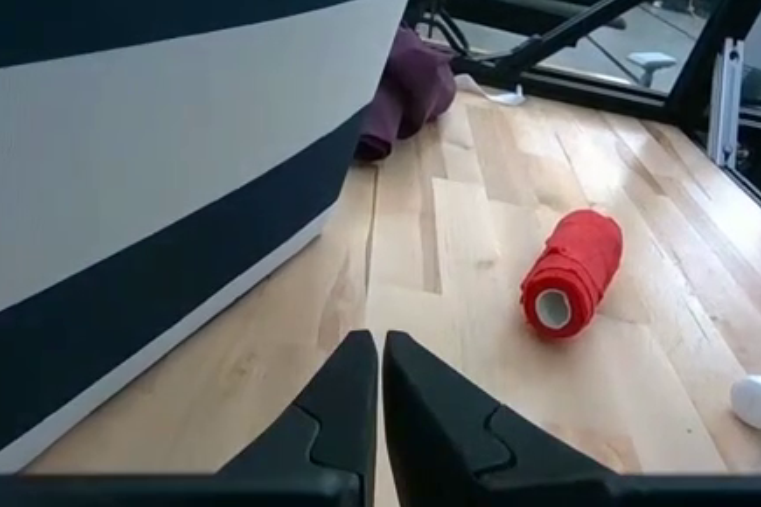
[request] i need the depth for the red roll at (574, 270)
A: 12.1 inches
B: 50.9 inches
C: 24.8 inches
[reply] A
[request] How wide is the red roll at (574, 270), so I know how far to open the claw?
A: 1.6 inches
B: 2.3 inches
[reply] A
